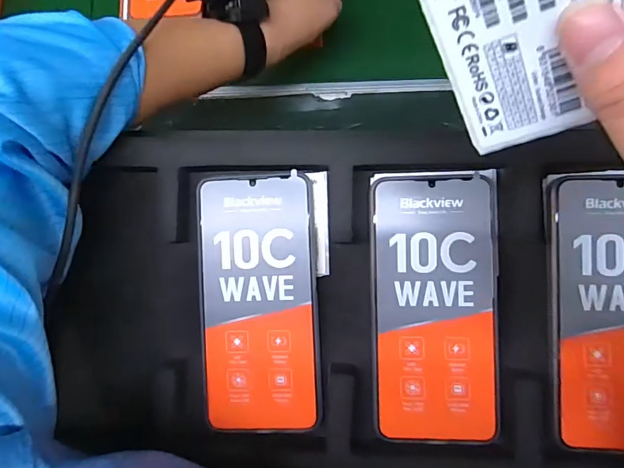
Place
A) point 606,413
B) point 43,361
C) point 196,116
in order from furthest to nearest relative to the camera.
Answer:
point 196,116 → point 606,413 → point 43,361

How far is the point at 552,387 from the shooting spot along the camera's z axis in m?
0.269

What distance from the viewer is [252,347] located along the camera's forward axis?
0.931 feet

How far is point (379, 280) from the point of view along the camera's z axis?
27.9 cm

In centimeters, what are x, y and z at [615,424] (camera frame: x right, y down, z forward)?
(18.3, 11.6, 25.6)

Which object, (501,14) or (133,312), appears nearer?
(501,14)

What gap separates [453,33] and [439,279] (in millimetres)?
175

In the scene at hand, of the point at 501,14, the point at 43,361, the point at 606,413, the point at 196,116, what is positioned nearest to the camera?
the point at 501,14

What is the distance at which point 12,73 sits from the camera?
0.208m

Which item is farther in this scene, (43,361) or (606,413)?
(606,413)

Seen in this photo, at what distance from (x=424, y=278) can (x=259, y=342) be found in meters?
0.118

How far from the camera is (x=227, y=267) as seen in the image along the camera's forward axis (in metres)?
0.286

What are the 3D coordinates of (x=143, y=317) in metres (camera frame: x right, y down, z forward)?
(-0.120, 0.060, 0.302)

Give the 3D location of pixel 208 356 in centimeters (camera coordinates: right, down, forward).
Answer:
(-7.0, 8.3, 28.6)

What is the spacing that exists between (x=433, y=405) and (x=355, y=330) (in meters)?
0.067

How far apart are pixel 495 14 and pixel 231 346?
0.239 m

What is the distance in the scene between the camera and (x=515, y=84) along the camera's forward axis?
0.138 m

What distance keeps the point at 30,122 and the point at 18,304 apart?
0.301 feet

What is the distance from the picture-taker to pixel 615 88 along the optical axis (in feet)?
0.371

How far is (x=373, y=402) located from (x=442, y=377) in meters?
0.048

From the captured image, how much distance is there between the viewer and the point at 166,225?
0.285 metres

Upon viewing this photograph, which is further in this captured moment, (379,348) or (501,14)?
(379,348)

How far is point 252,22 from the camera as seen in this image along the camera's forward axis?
0.332m
